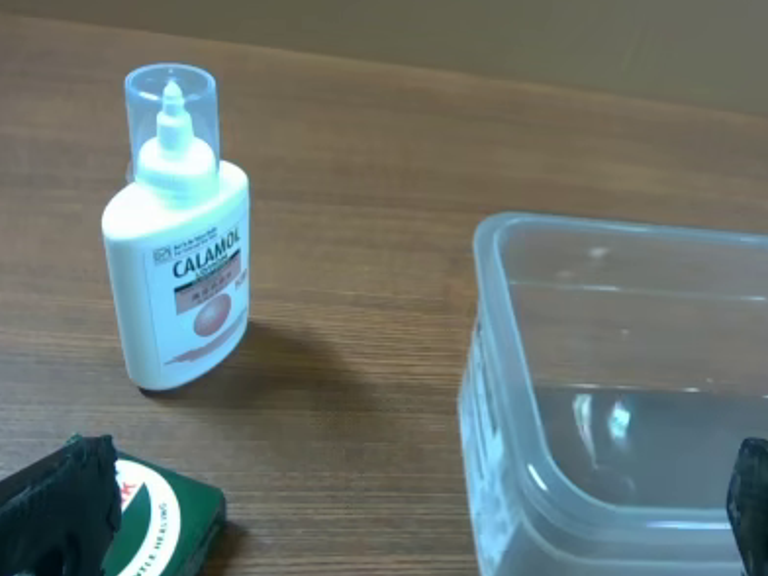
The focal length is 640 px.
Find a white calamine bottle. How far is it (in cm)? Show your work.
Location: (179, 245)
Opposite edges: (102, 227), (249, 227)
Size in pixels = 249 − 102 = 147 px
Real size ≈ 5.6 cm
Distance = focal length × real size / size in pixels = 640 × 5.6 / 147 = 24.4 cm
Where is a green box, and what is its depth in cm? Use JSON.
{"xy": [163, 520], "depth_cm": 21.1}
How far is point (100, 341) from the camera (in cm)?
29.6
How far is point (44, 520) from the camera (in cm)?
7.7
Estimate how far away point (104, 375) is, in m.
0.282
